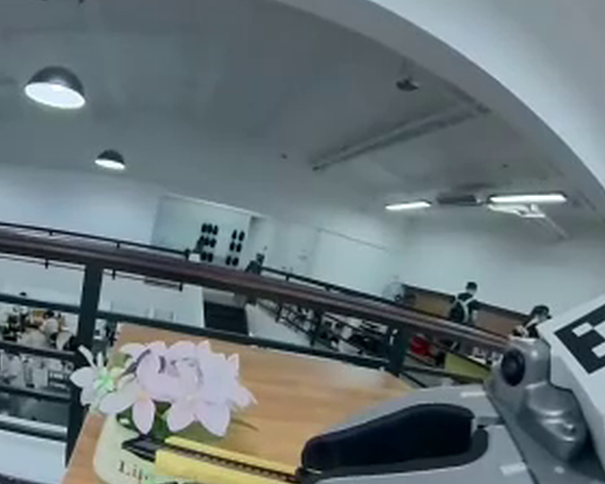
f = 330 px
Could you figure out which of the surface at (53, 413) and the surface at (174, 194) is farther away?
surface at (174, 194)
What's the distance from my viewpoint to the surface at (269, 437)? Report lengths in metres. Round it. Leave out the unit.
0.5
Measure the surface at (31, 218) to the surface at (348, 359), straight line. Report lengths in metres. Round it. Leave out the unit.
6.6
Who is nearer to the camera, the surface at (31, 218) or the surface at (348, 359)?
surface at (348, 359)
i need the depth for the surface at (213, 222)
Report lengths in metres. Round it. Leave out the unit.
6.7
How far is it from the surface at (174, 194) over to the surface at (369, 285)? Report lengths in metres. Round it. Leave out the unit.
4.6
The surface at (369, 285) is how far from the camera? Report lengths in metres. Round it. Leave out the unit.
7.7
